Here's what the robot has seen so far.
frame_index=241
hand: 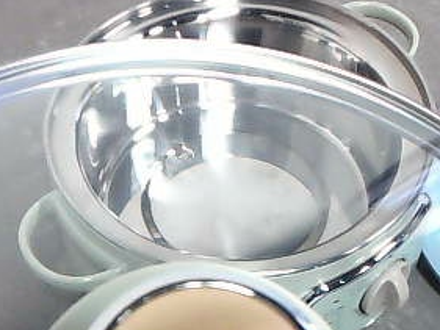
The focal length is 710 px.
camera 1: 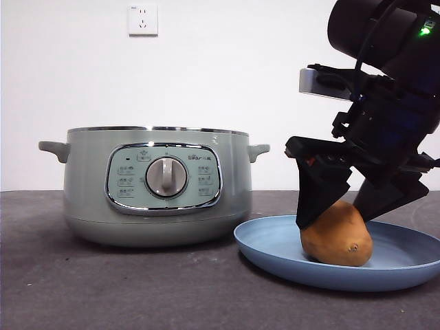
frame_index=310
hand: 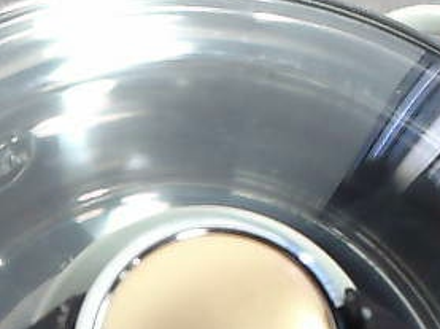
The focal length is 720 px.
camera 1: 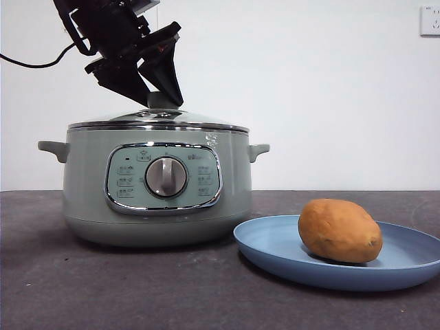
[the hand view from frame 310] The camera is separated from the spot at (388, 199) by 192 mm.
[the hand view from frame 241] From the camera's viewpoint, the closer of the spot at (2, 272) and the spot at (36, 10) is the spot at (2, 272).
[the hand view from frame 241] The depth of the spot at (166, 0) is 507 mm.
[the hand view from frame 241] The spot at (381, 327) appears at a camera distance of 492 mm.
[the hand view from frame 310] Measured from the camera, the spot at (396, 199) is 191 mm away.
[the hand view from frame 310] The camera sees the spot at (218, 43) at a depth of 187 mm.
